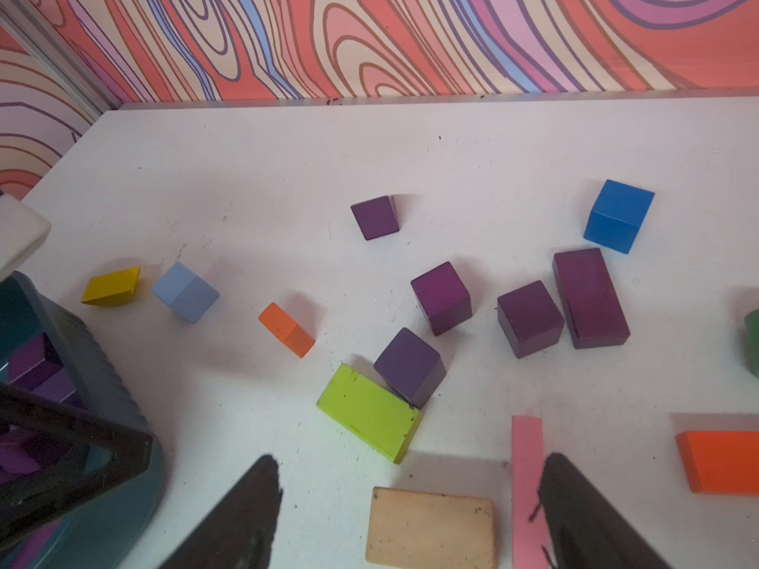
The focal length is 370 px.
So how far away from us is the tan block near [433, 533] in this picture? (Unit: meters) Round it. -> About 0.17 meters.
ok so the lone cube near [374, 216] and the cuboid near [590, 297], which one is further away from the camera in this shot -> The lone cube.
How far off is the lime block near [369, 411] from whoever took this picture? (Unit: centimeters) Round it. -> About 22 centimeters.
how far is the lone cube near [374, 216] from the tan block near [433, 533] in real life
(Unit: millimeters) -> About 200 millimeters.
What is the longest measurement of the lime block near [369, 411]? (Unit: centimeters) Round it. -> About 6 centimeters.
